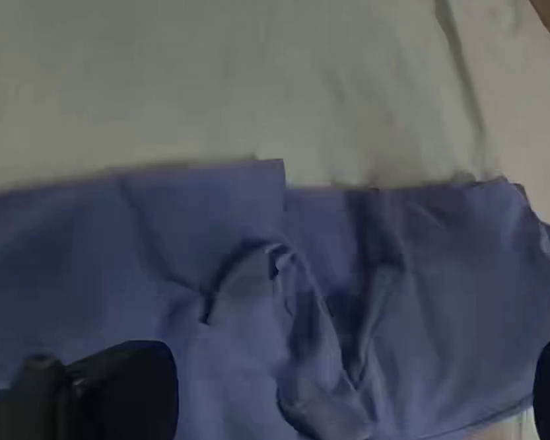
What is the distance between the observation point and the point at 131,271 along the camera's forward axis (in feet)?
0.531

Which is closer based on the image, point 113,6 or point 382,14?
point 113,6

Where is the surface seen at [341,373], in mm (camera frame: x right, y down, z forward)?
(30, 77, 176)

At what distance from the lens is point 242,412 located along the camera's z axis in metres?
0.156

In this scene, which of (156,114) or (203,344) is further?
(156,114)

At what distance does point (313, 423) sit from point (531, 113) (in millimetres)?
433

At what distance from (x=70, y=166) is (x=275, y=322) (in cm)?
12.6

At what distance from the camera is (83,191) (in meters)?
0.167

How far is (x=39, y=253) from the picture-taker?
0.483 feet

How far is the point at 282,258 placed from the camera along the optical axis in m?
0.184

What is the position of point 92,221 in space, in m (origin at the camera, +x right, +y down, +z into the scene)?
(-0.084, 0.003, 0.162)

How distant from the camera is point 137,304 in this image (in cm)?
15.7

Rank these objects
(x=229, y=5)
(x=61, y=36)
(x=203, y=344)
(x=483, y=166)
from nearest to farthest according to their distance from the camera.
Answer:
(x=203, y=344), (x=61, y=36), (x=229, y=5), (x=483, y=166)

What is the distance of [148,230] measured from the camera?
0.172 meters

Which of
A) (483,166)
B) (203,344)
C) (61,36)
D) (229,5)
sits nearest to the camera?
(203,344)

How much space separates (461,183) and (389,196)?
78 millimetres

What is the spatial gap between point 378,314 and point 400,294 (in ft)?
0.059

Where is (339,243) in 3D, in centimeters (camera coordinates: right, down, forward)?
(3.5, 1.3, 20.8)

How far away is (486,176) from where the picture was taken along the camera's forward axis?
0.294 metres

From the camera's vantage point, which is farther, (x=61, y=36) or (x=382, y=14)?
(x=382, y=14)

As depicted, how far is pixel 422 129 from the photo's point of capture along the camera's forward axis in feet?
0.915

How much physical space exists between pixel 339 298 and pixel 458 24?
374 mm

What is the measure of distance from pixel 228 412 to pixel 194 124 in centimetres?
14.9
